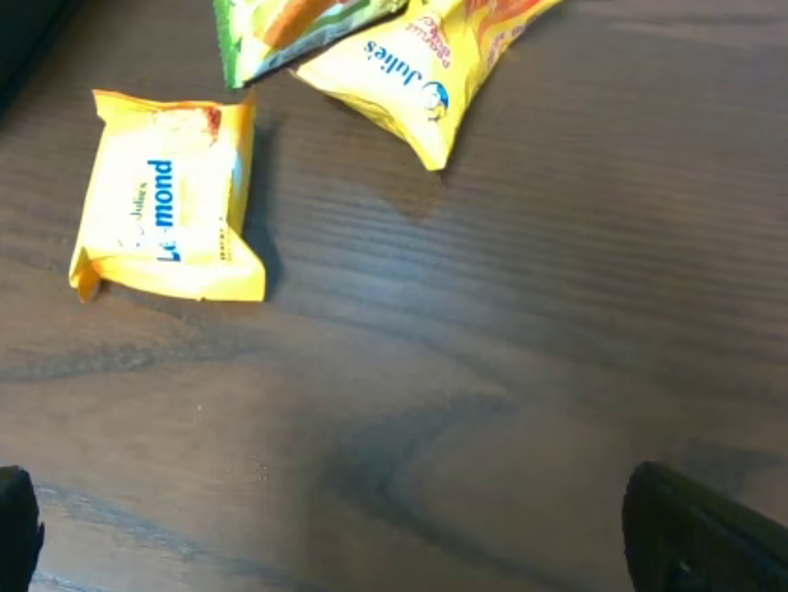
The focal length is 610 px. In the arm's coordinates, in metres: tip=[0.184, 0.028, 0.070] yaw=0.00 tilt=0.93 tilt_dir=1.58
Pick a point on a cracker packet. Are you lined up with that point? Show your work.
Cracker packet: at (286, 10)
Going straight down, the gripper lands at: (322, 559)
Gap right in the image ≈ -0.015 m
Gap up in the image ≈ 0.186 m
Image right, in the arm's axes = (cos(yaw), sin(yaw)) = (cos(0.00), sin(0.00)) = (1.000, 0.000)
Image up, in the arm's axes = (-sin(yaw), cos(yaw)) = (0.000, 1.000)
Move = gap right × image right + gap up × image up = -0.015 × (1.000, 0.000) + 0.186 × (0.000, 1.000) = (-0.015, 0.186) m
New position = tip + move = (0.184, 0.028) + (-0.015, 0.186) = (0.169, 0.214) m
Length of the move = √((-0.015)² + 0.186²) = 0.187 m
Lined up (within 0.02 m)? 0.187 ≥ 0.02, so no
